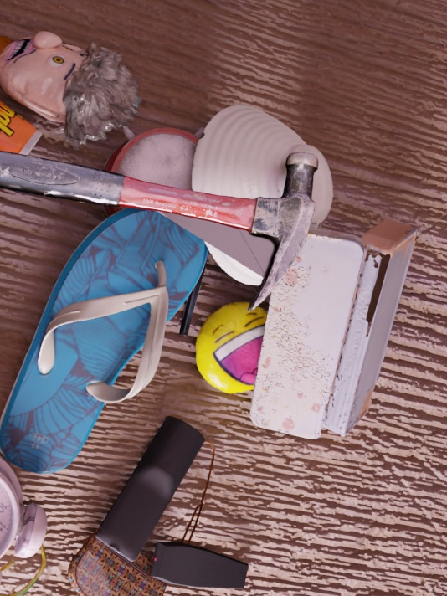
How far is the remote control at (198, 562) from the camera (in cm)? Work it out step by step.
Edges: (153, 558), (245, 577)
Actual span across the view ≈ 9.3 cm
Span in the image = √((245 - 153)² + (577 - 558)²) = 94 px
Focal length ≈ 770 px
Distance from the camera = focal length × actual span / span in the image = 770 × 9.3 / 94 = 76.2 cm
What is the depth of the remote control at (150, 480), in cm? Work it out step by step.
Edges: (186, 423), (112, 549)
Actual span across the view ≈ 14.3 cm
Span in the image = √((186 - 112)² + (549 - 423)²) = 146 px
Distance from the camera = focal length × actual span / span in the image = 770 × 14.3 / 146 = 75.4 cm
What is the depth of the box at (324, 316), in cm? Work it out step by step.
Edges: (372, 227), (312, 439)
Actual span across the view ≈ 21.4 cm
Span in the image = √((372 - 312)² + (439 - 227)²) = 220 px
Distance from the camera = focal length × actual span / span in the image = 770 × 21.4 / 220 = 74.9 cm
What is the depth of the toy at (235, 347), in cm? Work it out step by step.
Edges: (231, 302), (231, 393)
Actual span across the view ≈ 9.2 cm
Span in the image = 393 - 302 = 91 px
Distance from the camera = focal length × actual span / span in the image = 770 × 9.2 / 91 = 77.8 cm
